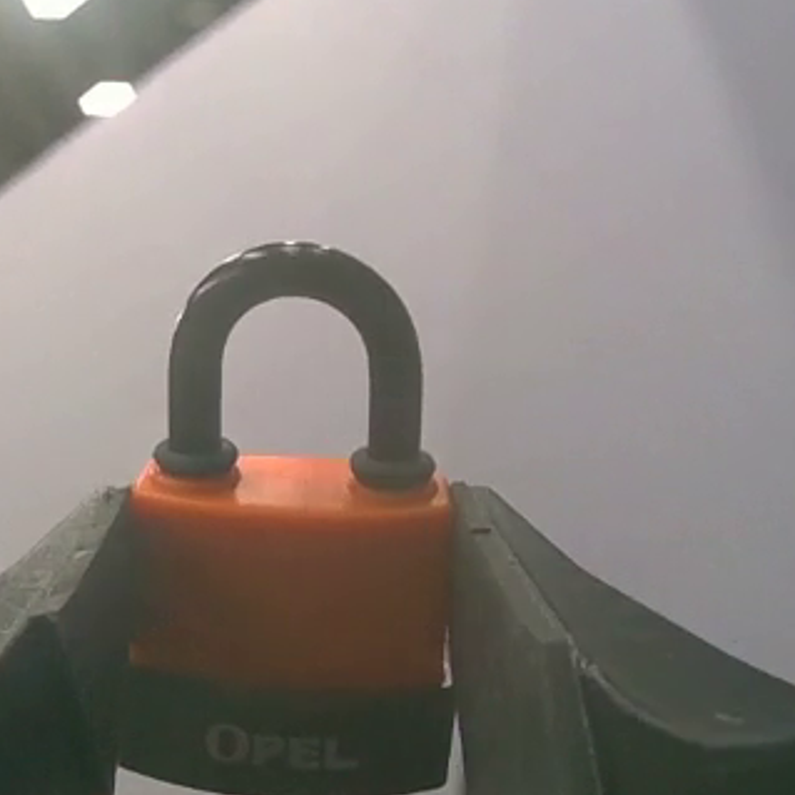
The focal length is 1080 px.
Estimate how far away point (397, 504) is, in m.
0.130
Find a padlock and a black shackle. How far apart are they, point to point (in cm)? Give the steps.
Padlock: at (290, 706), depth ≈ 12.9 cm
Black shackle: at (282, 270), depth ≈ 13.9 cm
Difference across the image ≈ 5.3 cm
Depth difference = 13.9 - 12.9 = 1.0 cm
Total distance = √(difference across the image² + depth difference²) = √(5.3² + 1.0²) = 5.4 cm
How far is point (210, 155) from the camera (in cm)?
73.6
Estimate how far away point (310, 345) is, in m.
0.731
